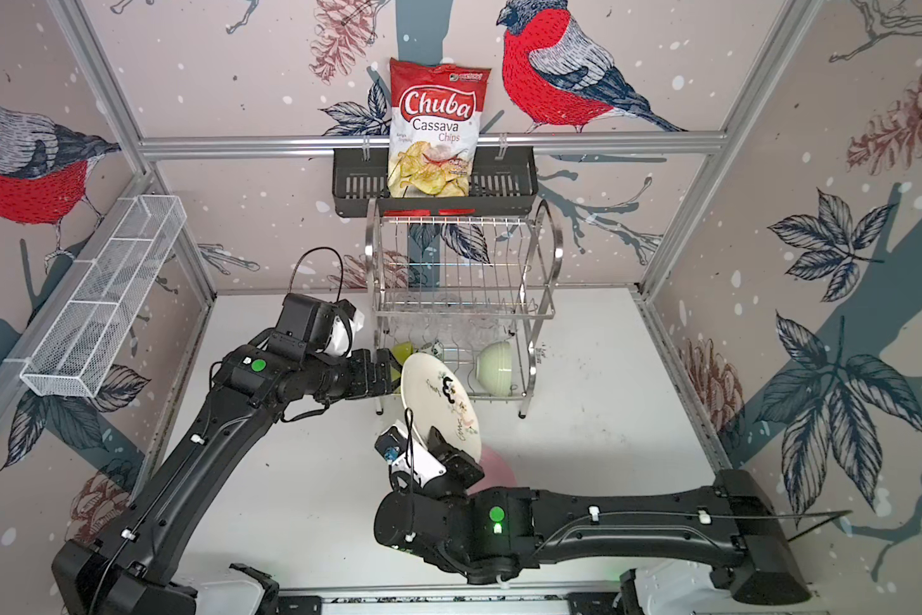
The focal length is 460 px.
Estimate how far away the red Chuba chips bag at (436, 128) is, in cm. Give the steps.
True size ≈ 17.1 cm
Opposite edges: (390, 128), (481, 128)
Size in pixels = 481 − 390 = 91 px
Depth = focal length × true size / size in pixels = 460 × 17.1 / 91 = 86.4 cm
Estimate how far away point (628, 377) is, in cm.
106.4
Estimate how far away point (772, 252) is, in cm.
83.4
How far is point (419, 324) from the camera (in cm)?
105.2
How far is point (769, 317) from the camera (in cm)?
83.5
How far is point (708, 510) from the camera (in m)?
0.427
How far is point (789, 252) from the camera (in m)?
0.799
